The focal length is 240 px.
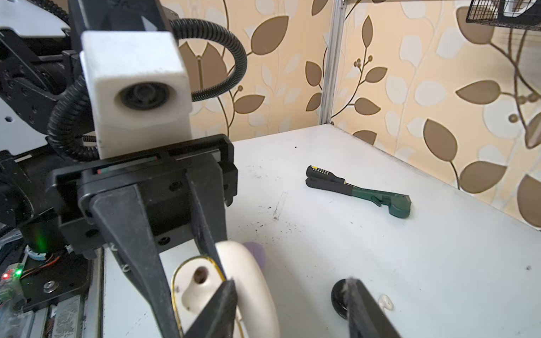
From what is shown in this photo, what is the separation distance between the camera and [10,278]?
33.3 centimetres

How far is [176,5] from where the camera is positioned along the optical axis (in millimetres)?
577

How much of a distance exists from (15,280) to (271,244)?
12.83 inches

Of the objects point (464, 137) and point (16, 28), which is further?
point (464, 137)

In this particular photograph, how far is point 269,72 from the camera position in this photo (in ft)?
2.515

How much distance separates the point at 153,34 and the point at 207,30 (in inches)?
2.34

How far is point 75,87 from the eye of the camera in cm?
13.2

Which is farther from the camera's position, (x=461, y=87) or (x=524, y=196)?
(x=461, y=87)

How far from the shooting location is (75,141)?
152 millimetres

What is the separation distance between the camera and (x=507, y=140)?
0.467 m

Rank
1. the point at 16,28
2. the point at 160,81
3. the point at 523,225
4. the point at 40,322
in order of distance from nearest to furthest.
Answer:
the point at 160,81 < the point at 16,28 < the point at 40,322 < the point at 523,225

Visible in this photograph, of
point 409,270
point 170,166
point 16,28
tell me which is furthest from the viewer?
point 409,270

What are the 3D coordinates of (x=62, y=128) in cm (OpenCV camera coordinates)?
(-11.0, -2.1, 13.7)

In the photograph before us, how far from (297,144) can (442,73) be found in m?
0.418

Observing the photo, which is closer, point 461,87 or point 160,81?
point 160,81

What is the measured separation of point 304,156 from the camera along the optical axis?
0.668m

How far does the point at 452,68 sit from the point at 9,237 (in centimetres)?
88.4

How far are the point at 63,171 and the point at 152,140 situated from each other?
45 mm

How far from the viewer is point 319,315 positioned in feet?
1.004

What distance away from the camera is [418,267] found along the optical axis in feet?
1.192

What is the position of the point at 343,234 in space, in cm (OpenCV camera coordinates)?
(13.4, 10.9, 42.2)

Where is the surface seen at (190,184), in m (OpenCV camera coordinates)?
(-0.046, 0.008, 0.145)

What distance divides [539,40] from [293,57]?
0.591 metres
